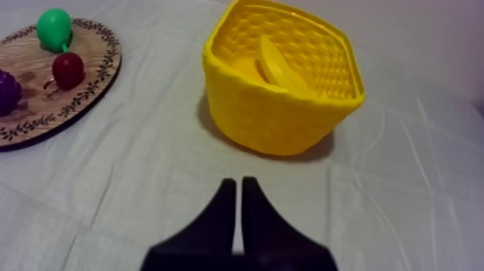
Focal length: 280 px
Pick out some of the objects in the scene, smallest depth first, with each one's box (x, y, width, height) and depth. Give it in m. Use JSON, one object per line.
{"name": "yellow basket", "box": [203, 0, 162, 156], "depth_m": 0.276}
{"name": "round wooden tray", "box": [0, 19, 122, 132], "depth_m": 0.279}
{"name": "red toy cherry", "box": [52, 53, 33, 37], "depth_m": 0.305}
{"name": "green toy pear", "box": [37, 9, 34, 44], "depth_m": 0.340}

